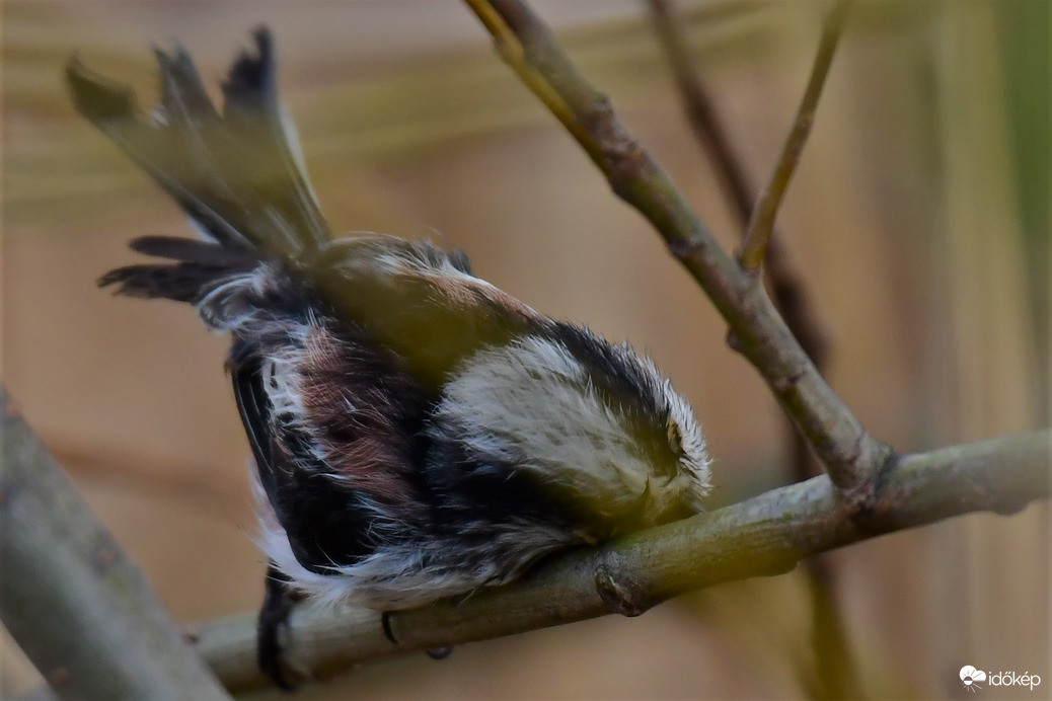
> The small bird at pixel 387,370 less wide than 3.9in? Yes or no?
Yes.
> Could you estimate how far the small bird at pixel 387,370 is from the camera in inches? Reply in plain English.
7.7in or so.
